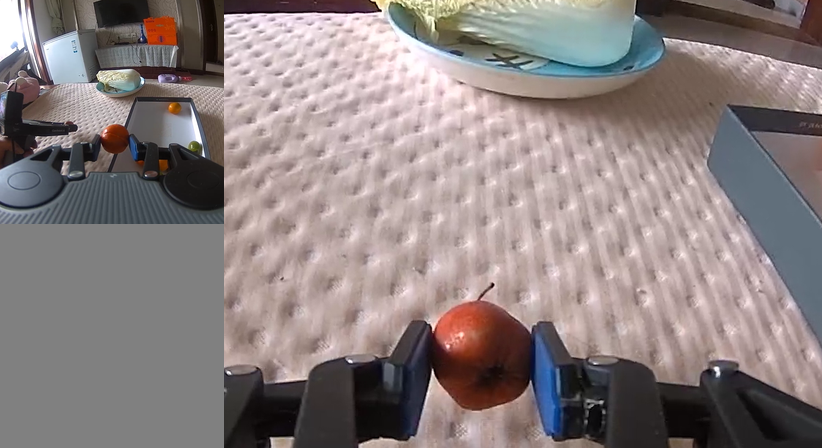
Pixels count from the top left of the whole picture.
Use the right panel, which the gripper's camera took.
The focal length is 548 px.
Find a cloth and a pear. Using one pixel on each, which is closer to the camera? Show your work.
Cloth: pixel (265, 187), depth ~ 25.3 cm
Pear: pixel (480, 356), depth ~ 13.7 cm
Comparison: 13.7 < 25.3
Answer: pear
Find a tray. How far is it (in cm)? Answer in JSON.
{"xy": [813, 231], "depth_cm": 21.1}
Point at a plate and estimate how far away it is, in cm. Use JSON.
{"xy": [528, 77], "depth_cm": 31.2}
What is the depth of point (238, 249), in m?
0.218
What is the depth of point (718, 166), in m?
0.296
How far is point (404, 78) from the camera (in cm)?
35.5
